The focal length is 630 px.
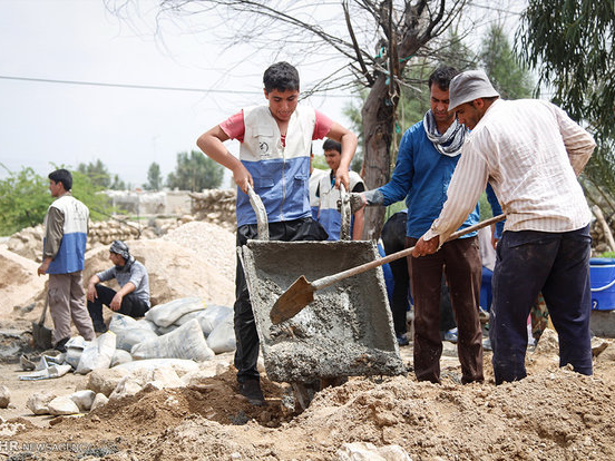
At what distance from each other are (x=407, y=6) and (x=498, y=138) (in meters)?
5.00

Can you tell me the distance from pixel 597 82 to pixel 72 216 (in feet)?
22.0

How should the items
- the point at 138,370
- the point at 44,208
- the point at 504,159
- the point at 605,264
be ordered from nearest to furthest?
the point at 504,159 < the point at 138,370 < the point at 605,264 < the point at 44,208

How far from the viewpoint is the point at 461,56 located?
8095 millimetres

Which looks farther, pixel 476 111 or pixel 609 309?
pixel 609 309

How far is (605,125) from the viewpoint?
340 inches

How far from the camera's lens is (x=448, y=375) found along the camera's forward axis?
4208mm

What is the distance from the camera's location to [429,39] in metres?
7.50

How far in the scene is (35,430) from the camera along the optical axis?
3370mm

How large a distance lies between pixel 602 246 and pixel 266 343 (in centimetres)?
1482

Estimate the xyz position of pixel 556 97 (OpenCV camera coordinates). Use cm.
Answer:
(336, -180, 845)

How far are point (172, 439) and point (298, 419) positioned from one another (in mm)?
594

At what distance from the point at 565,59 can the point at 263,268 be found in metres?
6.09

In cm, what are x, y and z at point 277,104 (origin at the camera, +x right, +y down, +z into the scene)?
(-17, -75, 372)

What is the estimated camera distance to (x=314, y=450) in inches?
92.9

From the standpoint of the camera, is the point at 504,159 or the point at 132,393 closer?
the point at 504,159

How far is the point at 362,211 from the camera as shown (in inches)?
226

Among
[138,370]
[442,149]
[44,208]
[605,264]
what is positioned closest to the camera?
[442,149]

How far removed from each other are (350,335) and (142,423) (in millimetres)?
1213

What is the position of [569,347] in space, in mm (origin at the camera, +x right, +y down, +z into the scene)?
(1258, 564, 3003)

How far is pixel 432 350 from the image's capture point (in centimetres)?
366

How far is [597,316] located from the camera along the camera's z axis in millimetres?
6261

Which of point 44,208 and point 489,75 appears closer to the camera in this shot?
point 489,75
